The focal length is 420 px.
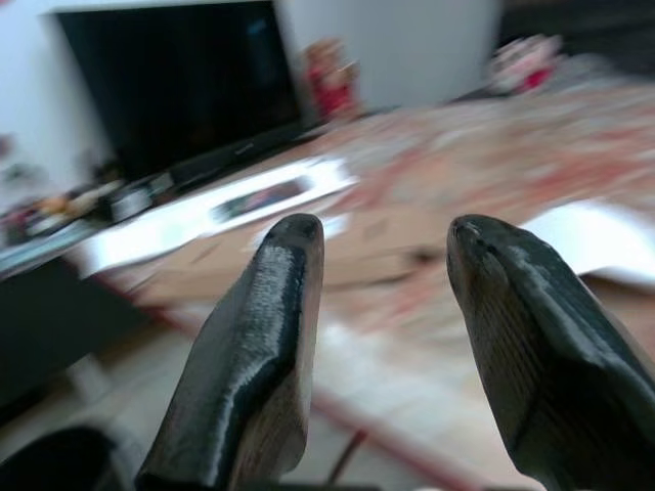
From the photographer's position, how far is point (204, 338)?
0.06 metres

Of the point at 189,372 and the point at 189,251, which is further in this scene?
the point at 189,251

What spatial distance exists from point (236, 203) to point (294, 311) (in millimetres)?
517

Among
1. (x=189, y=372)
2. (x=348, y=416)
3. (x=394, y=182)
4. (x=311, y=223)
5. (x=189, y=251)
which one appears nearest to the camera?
(x=189, y=372)

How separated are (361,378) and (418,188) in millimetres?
325

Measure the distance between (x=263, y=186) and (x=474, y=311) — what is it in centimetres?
52.4

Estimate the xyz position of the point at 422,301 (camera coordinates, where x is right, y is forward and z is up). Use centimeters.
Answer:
(7.1, 31.0, -4.6)

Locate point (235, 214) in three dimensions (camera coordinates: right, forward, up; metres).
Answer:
(-0.119, 0.546, 0.033)

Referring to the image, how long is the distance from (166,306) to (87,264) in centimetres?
17.8

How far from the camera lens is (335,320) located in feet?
1.03

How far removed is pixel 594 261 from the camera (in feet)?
0.87

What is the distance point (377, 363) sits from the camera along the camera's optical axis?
0.26 metres

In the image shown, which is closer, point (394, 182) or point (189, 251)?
point (189, 251)

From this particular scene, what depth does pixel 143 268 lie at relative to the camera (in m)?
0.49

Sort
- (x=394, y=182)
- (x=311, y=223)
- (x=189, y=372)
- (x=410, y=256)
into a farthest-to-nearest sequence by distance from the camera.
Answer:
1. (x=394, y=182)
2. (x=410, y=256)
3. (x=311, y=223)
4. (x=189, y=372)

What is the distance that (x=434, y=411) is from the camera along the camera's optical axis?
22.0cm

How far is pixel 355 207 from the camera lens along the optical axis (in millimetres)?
511

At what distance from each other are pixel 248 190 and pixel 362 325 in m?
0.34

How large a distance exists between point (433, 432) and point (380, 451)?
2.9 centimetres

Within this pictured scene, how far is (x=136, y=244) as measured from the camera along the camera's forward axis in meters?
0.52

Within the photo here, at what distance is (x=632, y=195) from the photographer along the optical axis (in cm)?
39.3

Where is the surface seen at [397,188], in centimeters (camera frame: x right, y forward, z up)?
(9.2, 54.2, 6.6)

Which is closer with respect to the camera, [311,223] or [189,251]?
[311,223]
